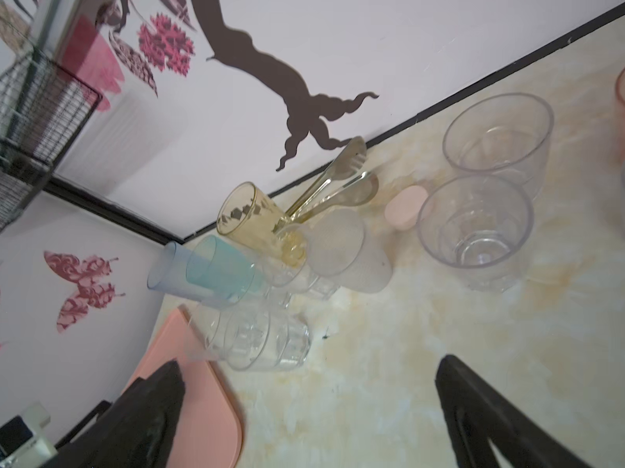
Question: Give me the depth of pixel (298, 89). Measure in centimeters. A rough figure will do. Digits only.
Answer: 44

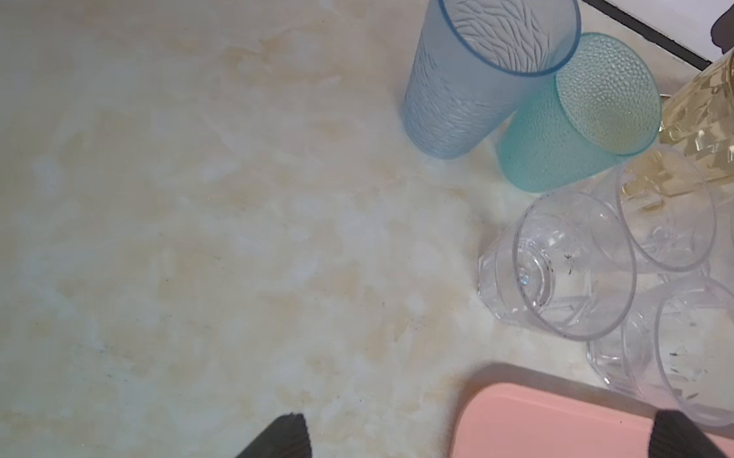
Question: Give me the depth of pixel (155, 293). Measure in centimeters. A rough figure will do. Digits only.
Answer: 30

